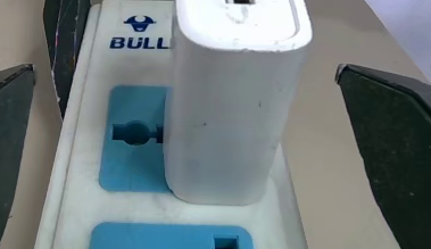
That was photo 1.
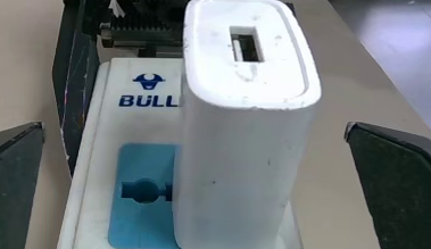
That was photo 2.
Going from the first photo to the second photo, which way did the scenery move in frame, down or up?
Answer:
down
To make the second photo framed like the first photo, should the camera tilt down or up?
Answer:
down
